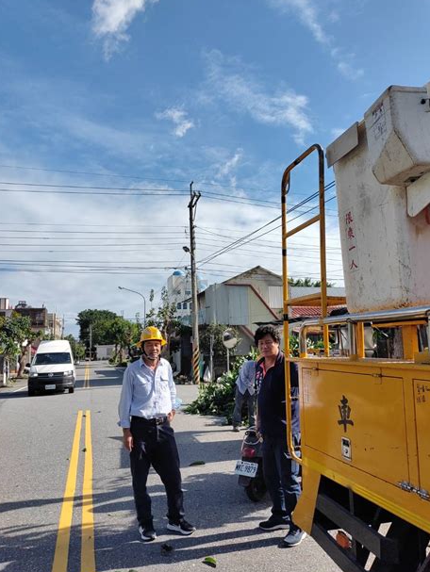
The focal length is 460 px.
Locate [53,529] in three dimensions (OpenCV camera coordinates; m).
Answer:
(-1.58, 2.38, 4.53)

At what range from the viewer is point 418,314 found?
6.66 feet

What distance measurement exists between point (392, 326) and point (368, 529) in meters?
1.31

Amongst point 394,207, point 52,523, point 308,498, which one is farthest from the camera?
point 52,523

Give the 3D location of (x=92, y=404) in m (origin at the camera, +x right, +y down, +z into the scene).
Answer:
(-3.97, 3.87, 15.07)

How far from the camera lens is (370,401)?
2367mm

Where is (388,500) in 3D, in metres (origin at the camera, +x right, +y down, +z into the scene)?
(0.84, 1.04, 2.22)

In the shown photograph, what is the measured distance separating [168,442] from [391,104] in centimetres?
334

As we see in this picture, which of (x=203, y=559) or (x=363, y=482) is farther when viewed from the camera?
(x=203, y=559)

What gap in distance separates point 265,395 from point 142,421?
45.0 inches

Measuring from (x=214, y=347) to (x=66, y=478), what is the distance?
68.8ft

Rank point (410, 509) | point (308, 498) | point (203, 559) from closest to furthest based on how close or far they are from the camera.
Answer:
1. point (410, 509)
2. point (308, 498)
3. point (203, 559)

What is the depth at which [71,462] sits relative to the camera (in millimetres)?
7253

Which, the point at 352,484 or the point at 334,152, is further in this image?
the point at 334,152

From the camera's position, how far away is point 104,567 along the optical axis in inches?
144

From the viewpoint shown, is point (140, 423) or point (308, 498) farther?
point (140, 423)

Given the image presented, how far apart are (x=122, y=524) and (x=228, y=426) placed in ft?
19.3

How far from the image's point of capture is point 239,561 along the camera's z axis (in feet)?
12.1

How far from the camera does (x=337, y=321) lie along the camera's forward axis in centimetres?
268

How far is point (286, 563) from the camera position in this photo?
3.64 metres

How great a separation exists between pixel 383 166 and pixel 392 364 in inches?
41.0

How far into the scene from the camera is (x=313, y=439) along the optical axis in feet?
10.0

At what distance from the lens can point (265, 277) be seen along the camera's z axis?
115ft
